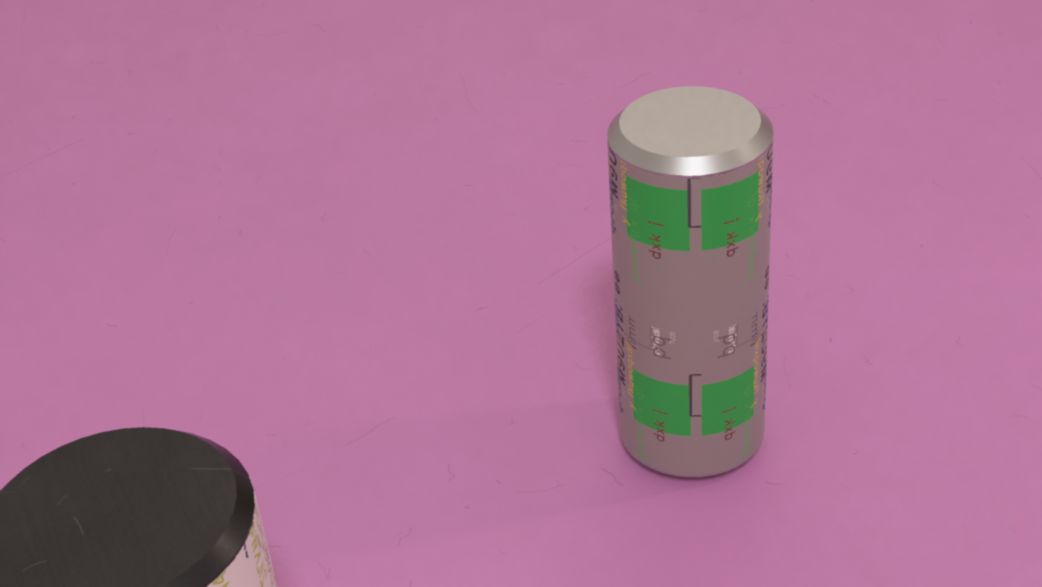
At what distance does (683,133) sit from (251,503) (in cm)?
18.1

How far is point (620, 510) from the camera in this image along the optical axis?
0.54 m

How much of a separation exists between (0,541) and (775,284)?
35.2 cm

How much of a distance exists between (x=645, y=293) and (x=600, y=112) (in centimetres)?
27.7

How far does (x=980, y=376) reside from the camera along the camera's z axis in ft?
1.93

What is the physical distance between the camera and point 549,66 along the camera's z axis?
81.2 cm

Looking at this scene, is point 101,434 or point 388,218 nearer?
point 101,434

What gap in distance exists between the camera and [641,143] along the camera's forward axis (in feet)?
1.58

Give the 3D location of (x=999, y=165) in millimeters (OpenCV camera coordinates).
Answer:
(219, -59, 705)

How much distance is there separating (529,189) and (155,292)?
0.18 m

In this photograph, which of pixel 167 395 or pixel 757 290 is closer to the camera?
pixel 757 290

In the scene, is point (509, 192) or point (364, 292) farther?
point (509, 192)

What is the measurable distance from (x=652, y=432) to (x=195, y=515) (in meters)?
0.20

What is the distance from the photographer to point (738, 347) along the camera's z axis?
518 mm

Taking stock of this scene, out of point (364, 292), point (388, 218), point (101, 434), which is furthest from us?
point (388, 218)

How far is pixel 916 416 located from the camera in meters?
0.57

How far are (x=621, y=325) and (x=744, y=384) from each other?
1.85 inches

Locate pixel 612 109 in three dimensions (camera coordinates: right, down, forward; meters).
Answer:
(0.046, -0.092, 0.770)

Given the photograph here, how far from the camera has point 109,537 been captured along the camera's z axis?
39.2 cm

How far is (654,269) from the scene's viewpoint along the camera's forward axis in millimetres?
498

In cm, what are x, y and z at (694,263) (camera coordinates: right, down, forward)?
(5.6, -1.0, 49.3)

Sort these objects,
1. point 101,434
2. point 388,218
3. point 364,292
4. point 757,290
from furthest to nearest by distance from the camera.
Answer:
point 388,218, point 364,292, point 757,290, point 101,434

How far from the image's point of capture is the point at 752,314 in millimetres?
514
